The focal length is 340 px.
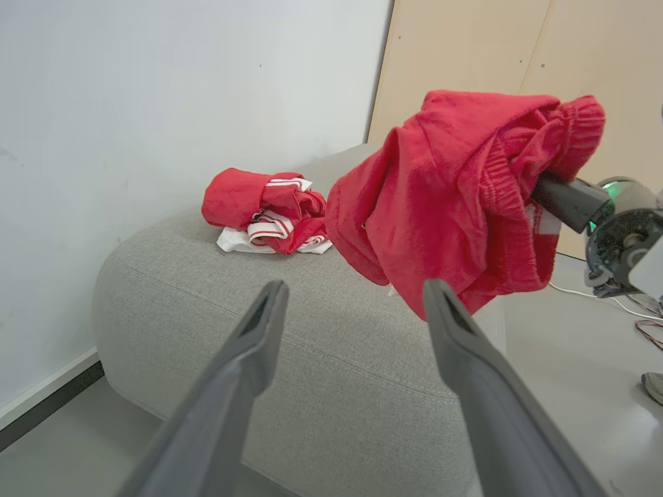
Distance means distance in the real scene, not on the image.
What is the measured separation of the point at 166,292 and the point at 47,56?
0.34 metres

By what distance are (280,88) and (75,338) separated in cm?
73.0

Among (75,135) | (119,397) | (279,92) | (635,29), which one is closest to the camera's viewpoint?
(75,135)

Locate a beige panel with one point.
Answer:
(456, 48)

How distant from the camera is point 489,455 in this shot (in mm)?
60

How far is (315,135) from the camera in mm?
1177

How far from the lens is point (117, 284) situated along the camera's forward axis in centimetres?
44.5

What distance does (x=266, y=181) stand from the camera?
0.45 meters

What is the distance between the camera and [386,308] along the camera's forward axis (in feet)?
1.31

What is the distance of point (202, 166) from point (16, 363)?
0.47 metres

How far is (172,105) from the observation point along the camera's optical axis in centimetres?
62.9

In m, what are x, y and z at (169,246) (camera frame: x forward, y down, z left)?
(0.462, -0.002, 0.218)

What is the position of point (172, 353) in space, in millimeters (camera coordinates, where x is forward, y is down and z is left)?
(415, 129, 196)

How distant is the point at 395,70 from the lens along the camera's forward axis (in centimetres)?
144.7

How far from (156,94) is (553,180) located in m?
0.63

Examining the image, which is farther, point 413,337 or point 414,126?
point 413,337

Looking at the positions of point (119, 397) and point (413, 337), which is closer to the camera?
point (413, 337)

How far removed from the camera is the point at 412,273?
21.1 centimetres
